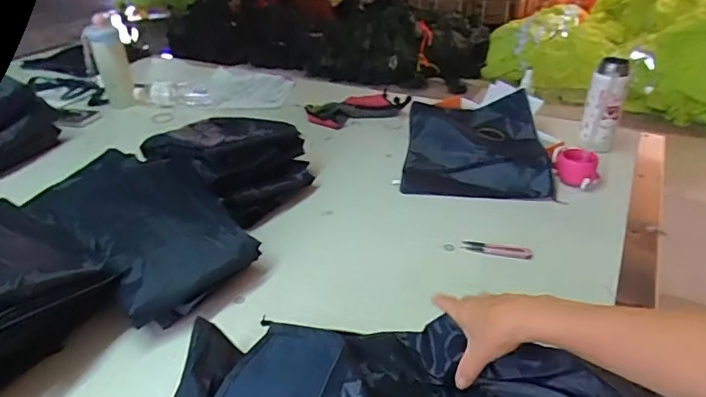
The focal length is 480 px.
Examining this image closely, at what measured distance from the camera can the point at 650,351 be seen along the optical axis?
37.6 centimetres

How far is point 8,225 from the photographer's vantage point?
665 mm

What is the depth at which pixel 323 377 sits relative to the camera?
1.656ft

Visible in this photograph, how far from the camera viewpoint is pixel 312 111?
3.907 feet

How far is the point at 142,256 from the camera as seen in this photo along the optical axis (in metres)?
0.644

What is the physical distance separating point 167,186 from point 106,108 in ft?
2.223

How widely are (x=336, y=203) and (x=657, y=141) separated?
2.470 feet

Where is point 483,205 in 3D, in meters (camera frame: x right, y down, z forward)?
(0.239, 0.013, 0.887)

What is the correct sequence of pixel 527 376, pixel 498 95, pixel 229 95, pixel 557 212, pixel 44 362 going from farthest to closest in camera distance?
1. pixel 229 95
2. pixel 498 95
3. pixel 557 212
4. pixel 44 362
5. pixel 527 376

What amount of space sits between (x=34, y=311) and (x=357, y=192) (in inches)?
21.22

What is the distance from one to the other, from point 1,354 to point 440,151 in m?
0.783

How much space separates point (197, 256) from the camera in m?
0.657

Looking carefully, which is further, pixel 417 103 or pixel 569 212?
pixel 417 103

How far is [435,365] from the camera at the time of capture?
0.520m

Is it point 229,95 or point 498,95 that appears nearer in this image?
point 498,95

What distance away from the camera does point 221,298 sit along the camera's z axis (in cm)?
67.0

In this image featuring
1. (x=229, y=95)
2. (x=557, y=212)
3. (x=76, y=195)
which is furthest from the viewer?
(x=229, y=95)

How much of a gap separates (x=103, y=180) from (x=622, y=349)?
2.525 feet

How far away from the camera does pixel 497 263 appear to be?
2.468 feet

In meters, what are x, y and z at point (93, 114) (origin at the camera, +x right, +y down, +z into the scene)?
(-0.683, -0.222, 1.274)

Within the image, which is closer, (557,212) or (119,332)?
(119,332)

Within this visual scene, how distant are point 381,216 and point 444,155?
0.208 meters

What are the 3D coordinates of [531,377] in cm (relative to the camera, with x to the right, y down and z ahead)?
(18.2, 18.3, 49.4)
